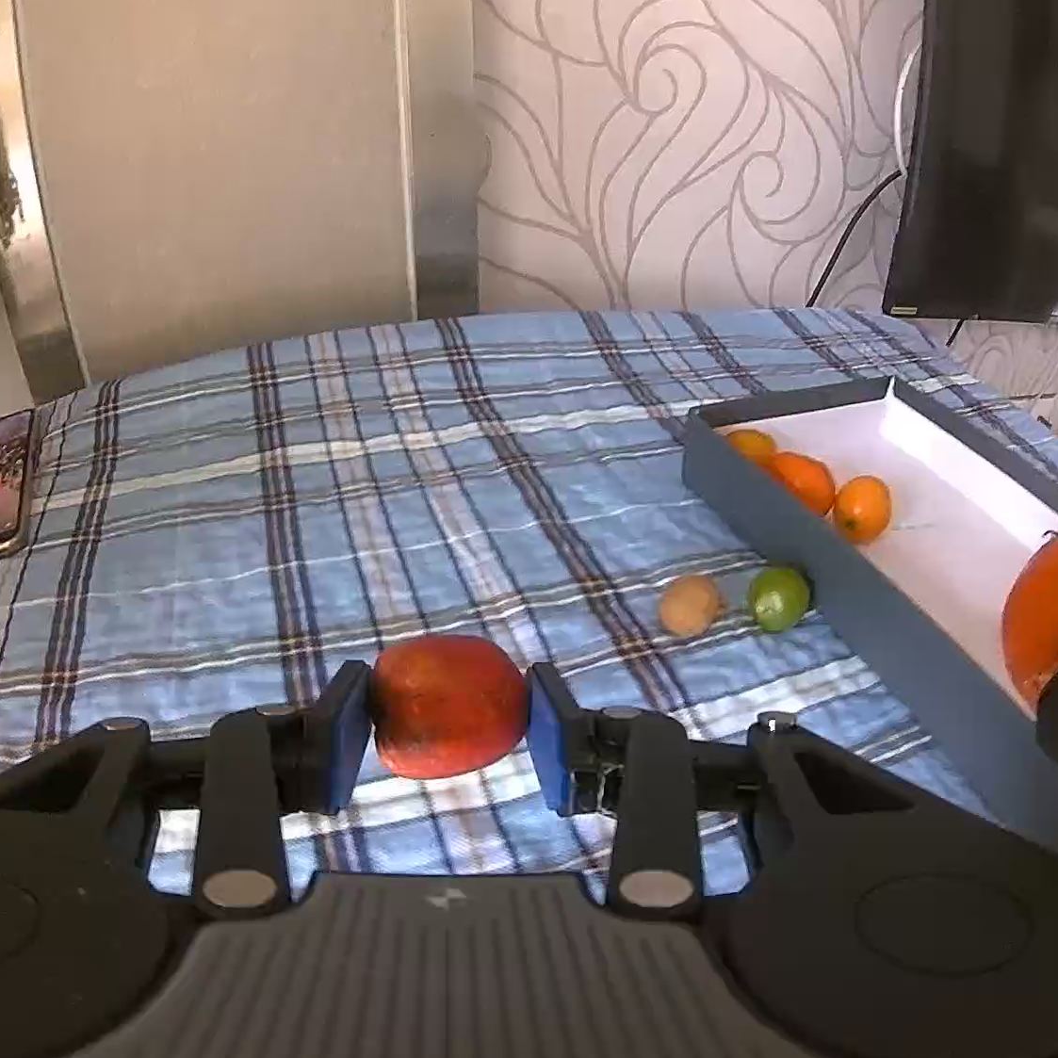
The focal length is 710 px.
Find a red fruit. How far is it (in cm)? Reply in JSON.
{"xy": [448, 706], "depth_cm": 12.9}
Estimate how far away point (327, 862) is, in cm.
19.8
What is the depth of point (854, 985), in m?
0.042
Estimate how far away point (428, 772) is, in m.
0.132
